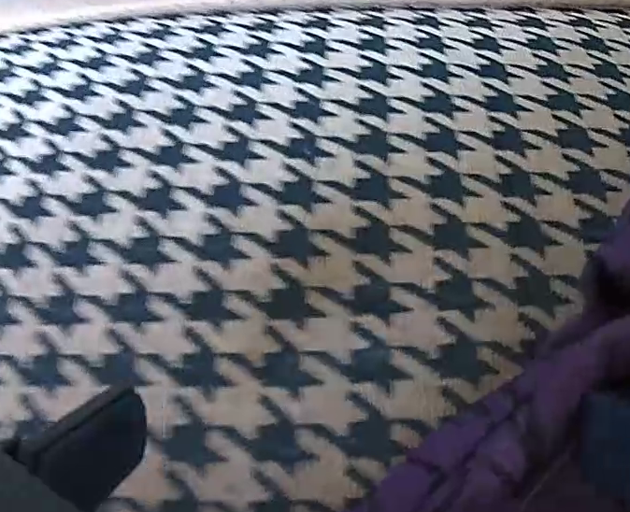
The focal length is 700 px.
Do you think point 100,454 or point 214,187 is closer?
point 100,454

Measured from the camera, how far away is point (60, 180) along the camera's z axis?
0.248m

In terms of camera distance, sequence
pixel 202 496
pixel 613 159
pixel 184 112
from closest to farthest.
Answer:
1. pixel 202 496
2. pixel 613 159
3. pixel 184 112

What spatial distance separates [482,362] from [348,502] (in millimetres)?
55

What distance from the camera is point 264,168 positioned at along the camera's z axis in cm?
24.4

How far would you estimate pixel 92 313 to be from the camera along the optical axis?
8.31 inches

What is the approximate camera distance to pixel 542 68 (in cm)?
27.5

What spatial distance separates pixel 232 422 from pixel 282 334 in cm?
3.1

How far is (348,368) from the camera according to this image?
194 mm

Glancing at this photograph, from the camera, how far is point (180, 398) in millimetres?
191

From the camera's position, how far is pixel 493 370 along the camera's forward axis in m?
0.189

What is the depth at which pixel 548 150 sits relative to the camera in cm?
24.1

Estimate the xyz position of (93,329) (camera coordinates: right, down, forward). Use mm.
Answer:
(-68, 23, 208)

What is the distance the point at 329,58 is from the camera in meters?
0.285

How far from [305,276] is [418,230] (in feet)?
0.130

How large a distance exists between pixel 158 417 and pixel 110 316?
39 mm

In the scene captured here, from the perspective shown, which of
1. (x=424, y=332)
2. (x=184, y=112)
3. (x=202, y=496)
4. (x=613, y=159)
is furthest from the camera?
(x=184, y=112)

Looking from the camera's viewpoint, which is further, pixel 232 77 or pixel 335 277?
pixel 232 77

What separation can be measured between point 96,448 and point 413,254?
0.425ft

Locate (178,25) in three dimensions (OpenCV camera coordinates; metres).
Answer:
(-0.066, -0.108, 0.315)

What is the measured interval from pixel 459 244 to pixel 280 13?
164mm

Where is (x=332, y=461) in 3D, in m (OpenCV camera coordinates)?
(0.004, 0.053, 0.177)
